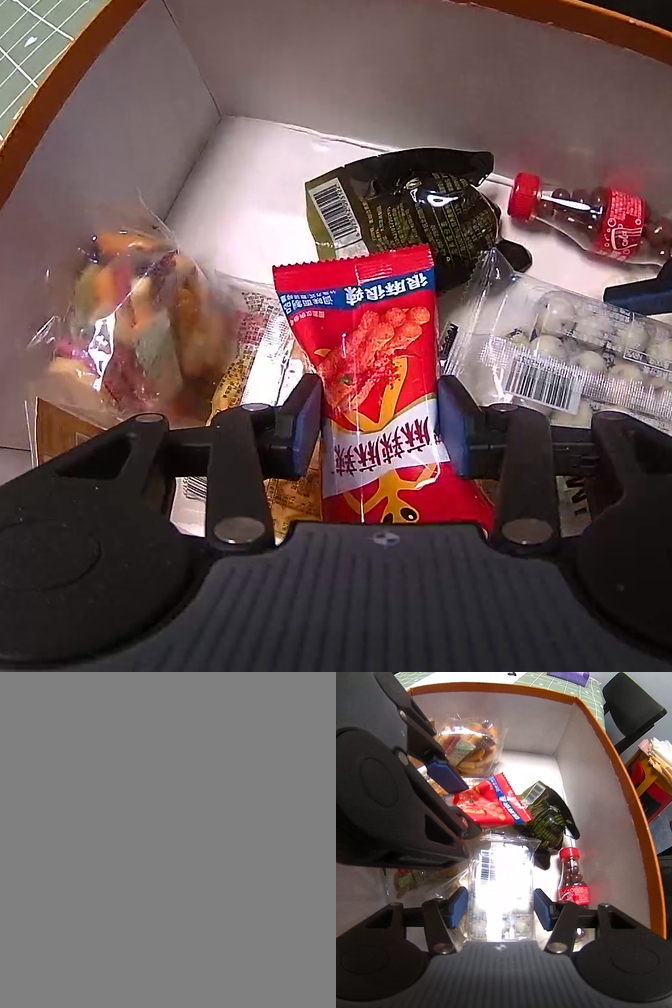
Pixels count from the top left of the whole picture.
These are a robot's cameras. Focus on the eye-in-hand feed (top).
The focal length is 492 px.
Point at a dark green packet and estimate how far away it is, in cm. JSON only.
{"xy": [422, 214], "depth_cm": 20.9}
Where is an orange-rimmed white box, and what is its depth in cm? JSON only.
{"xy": [109, 129], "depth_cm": 18.2}
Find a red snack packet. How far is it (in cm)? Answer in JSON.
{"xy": [377, 351], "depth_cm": 15.6}
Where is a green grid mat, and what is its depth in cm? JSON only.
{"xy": [21, 29], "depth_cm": 34.4}
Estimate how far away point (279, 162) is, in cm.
25.2
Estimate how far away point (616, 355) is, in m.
0.167
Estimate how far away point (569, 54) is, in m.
0.151
